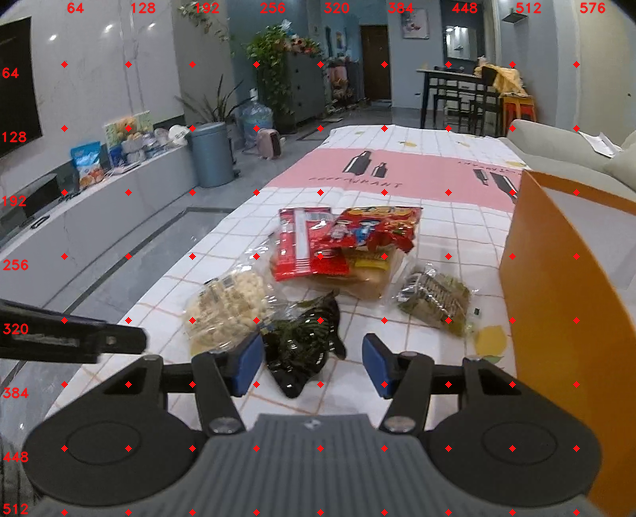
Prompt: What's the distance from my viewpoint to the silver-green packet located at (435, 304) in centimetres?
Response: 23.2

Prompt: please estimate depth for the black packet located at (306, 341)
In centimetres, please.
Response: 20.1

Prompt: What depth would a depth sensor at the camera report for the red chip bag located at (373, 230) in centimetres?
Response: 24.3

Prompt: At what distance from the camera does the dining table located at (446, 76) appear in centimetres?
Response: 258.2

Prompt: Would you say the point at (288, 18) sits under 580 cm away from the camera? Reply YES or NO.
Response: YES

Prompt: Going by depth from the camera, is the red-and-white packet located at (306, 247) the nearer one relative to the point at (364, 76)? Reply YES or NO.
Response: YES

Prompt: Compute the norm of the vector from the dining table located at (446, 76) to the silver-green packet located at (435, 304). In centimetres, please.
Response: 347.3

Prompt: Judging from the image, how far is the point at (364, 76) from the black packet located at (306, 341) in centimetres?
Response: 592.0

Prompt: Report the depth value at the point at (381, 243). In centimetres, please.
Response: 24.1

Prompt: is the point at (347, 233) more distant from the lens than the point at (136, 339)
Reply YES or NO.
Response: YES

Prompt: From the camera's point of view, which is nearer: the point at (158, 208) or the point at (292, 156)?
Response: point at (158, 208)

